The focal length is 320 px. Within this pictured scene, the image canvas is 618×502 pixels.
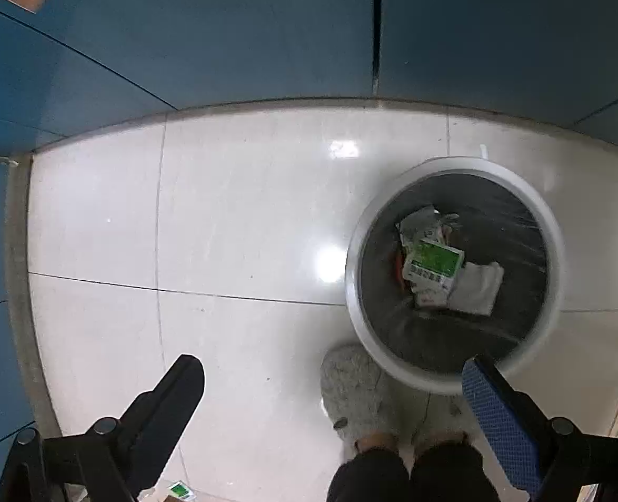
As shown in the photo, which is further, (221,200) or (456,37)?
(221,200)

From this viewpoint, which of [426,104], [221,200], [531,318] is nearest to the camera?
[531,318]

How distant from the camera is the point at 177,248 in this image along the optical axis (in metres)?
0.637

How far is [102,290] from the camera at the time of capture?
68.6cm

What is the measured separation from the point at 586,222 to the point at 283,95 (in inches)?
25.38

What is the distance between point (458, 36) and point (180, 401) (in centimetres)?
36.2

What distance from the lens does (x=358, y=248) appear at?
0.314 meters

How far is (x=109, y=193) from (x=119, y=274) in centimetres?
19.7

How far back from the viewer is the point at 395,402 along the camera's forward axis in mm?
543

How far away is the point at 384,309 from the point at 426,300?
126 mm

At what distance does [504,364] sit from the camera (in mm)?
295

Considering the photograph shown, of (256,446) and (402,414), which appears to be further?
(256,446)

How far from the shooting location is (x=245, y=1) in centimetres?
22.1

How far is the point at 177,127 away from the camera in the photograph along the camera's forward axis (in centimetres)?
62.3

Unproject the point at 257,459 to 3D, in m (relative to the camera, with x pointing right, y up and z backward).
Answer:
(-0.132, -0.492, -0.643)

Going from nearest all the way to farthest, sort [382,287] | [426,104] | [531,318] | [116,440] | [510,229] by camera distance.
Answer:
[116,440]
[531,318]
[510,229]
[382,287]
[426,104]

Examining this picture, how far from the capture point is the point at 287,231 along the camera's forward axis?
23.36 inches

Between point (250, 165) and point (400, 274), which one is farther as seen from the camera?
point (250, 165)

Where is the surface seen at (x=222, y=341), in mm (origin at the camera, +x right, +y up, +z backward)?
(-181, -185, -632)

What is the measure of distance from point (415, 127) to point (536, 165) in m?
0.259

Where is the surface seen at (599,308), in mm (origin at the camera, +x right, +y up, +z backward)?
(642, -122, -485)

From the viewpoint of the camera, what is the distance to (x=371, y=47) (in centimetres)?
30.0

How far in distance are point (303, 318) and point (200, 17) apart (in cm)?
51.5
